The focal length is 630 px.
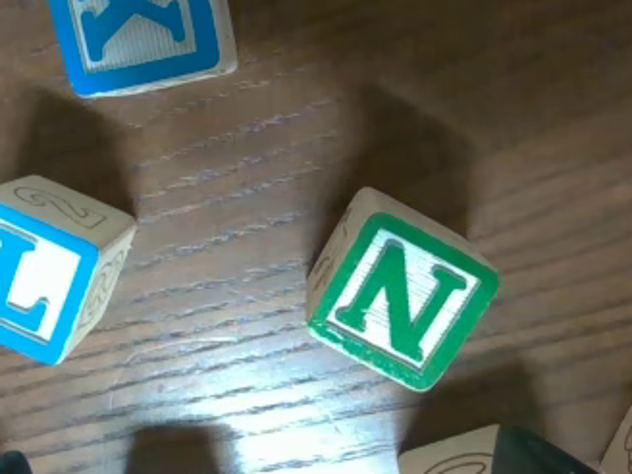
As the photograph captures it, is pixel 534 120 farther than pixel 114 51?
Yes

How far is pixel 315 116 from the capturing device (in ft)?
0.490

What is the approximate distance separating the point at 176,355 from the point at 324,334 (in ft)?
0.171

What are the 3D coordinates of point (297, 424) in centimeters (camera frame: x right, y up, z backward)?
(-0.5, -5.1, -16.7)

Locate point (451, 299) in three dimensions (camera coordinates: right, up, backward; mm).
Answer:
(27, -13, -129)

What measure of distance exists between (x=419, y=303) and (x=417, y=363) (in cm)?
1.3

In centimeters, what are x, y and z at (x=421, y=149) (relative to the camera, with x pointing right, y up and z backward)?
(2.4, 2.0, -15.2)

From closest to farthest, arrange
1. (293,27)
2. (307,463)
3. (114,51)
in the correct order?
(114,51)
(293,27)
(307,463)

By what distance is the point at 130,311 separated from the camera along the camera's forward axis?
15.9cm

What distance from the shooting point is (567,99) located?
15.0 cm

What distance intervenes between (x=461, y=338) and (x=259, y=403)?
0.062 metres

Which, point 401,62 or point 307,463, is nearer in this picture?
point 401,62

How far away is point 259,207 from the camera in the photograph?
154 millimetres

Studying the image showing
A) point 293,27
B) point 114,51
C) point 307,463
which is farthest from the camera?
point 307,463

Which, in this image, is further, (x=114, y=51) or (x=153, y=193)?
(x=153, y=193)

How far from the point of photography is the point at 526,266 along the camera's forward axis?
0.158 metres

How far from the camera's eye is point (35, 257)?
0.125 meters

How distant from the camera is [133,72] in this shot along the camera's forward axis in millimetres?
117

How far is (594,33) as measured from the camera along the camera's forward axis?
0.147m

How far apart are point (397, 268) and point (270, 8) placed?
66 mm

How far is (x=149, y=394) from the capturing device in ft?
0.540

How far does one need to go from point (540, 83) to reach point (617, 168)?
0.027 m

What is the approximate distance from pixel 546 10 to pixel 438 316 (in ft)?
0.238
